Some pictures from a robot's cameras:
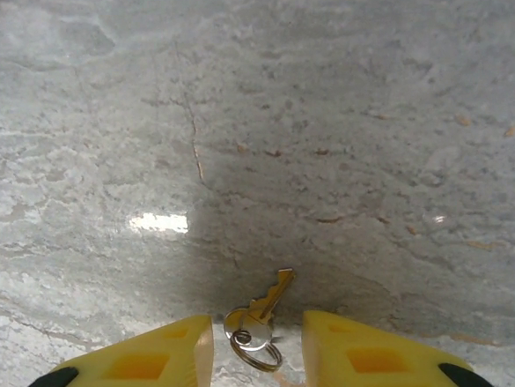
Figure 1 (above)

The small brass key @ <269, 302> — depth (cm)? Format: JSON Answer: {"value_cm": 9.2}
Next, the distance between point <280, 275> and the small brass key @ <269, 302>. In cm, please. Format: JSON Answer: {"value_cm": 0.9}
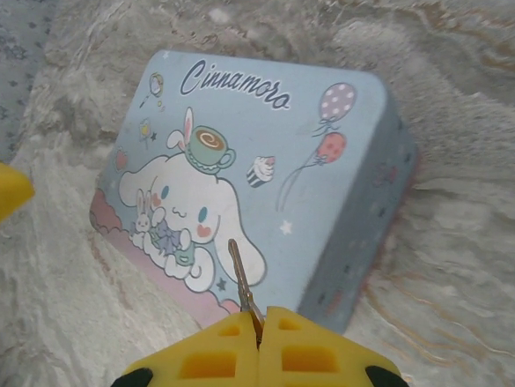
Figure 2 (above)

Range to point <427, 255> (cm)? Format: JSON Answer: {"value_cm": 17.7}
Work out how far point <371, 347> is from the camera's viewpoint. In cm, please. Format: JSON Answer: {"value_cm": 18.2}
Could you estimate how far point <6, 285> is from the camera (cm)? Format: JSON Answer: {"value_cm": 46.3}
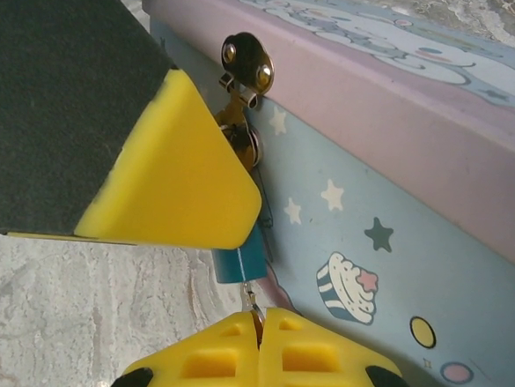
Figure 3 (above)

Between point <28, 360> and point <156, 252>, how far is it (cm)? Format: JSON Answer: {"value_cm": 8.7}
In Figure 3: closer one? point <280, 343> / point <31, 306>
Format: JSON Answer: {"value": "point <280, 343>"}
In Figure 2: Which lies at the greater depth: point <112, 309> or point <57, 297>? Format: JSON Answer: {"value": "point <57, 297>"}
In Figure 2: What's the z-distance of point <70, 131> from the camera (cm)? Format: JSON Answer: {"value_cm": 45.1}
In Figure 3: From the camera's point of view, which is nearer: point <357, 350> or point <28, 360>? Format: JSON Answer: {"value": "point <357, 350>"}
